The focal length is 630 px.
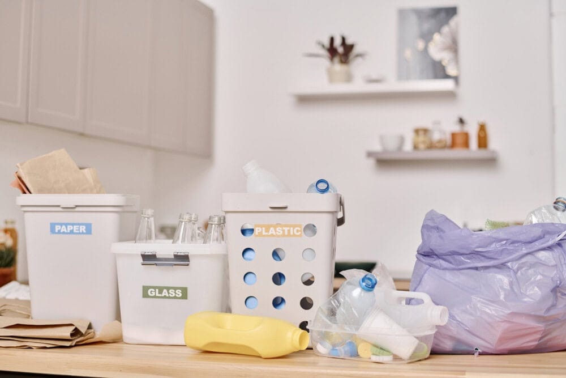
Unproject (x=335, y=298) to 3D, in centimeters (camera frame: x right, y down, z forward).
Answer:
(10, 22, 123)

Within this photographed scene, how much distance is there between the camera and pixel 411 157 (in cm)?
361

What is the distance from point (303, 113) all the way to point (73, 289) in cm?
274

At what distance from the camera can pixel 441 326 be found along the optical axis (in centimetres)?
122

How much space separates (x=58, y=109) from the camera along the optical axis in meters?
2.73

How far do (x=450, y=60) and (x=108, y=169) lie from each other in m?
2.08

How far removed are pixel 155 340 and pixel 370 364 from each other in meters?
0.48

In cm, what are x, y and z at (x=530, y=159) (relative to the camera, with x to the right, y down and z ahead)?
(144, -17, 364)

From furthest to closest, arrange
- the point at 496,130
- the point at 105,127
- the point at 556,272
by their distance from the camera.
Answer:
the point at 496,130 → the point at 105,127 → the point at 556,272

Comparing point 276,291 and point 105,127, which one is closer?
point 276,291

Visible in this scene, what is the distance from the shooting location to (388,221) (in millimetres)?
3818

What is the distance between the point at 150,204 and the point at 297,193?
2.90 meters

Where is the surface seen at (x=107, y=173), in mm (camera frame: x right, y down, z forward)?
(-958, -83, 3410)

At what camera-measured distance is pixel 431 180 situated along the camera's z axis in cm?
377

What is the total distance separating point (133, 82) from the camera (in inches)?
130

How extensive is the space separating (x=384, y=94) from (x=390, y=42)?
0.35 meters

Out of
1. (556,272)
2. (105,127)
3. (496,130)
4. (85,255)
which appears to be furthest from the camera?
(496,130)

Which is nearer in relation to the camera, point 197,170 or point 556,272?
point 556,272

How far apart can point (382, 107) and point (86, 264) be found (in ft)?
9.05

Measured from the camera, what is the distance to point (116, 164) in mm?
3549

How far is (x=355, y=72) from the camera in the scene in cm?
391

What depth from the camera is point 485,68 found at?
3.73 metres

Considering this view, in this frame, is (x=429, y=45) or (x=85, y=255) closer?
(x=85, y=255)
